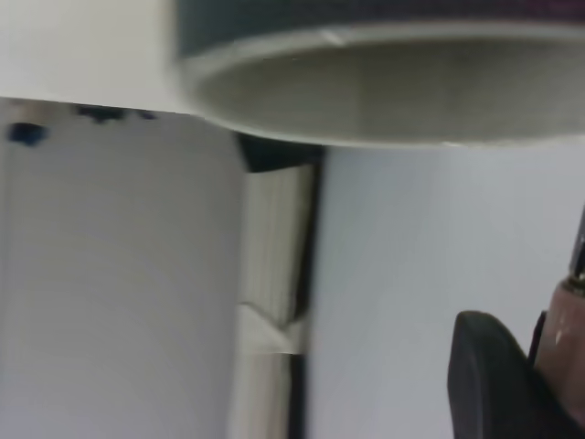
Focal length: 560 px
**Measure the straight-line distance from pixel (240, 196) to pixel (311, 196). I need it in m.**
0.329 m

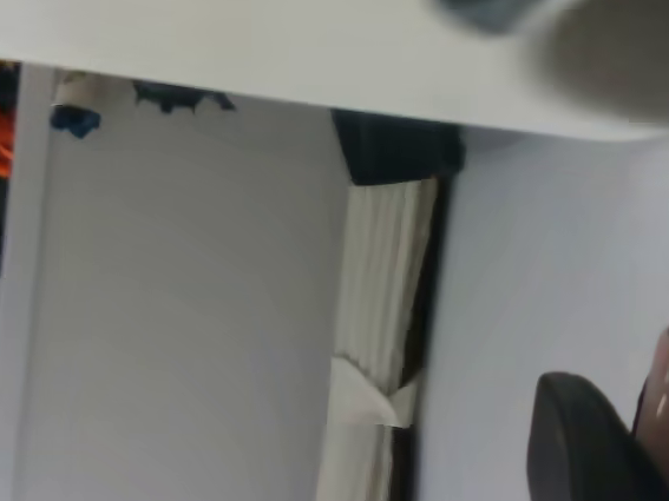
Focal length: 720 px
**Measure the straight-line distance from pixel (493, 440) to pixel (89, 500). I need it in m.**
0.894 m

